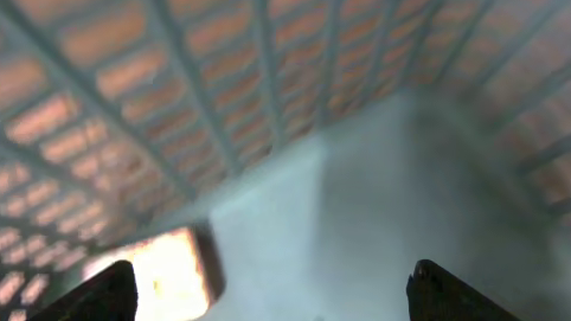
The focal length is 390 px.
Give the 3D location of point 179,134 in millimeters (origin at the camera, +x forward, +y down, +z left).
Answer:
(199, -14, 55)

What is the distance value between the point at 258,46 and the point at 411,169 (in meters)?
0.178

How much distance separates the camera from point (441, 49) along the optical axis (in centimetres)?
26.3

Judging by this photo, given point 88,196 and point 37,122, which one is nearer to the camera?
point 37,122

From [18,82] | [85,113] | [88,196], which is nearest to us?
[18,82]

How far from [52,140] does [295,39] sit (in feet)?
0.374

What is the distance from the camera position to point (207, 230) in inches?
11.20

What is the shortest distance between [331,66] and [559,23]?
12.6cm

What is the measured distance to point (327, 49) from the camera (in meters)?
0.203

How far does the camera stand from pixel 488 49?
25.4 centimetres

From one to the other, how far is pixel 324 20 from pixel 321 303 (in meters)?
0.192

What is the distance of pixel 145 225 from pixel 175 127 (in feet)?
0.363

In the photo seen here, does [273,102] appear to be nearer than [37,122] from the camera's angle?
No

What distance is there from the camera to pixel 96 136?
0.163 metres

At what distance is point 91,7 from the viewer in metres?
0.112

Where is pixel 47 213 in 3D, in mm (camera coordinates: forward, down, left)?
(193, 27, 122)

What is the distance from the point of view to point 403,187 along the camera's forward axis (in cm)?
29.6

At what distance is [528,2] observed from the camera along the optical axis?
21.6cm

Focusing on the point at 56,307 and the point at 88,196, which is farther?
the point at 88,196

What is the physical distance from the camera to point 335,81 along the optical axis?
0.239 meters

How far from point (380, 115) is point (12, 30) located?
0.837ft

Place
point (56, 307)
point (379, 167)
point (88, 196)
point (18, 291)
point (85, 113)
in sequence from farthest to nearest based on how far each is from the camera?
point (379, 167)
point (18, 291)
point (88, 196)
point (85, 113)
point (56, 307)

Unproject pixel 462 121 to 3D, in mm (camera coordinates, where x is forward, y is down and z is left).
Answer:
(305, -31, -138)
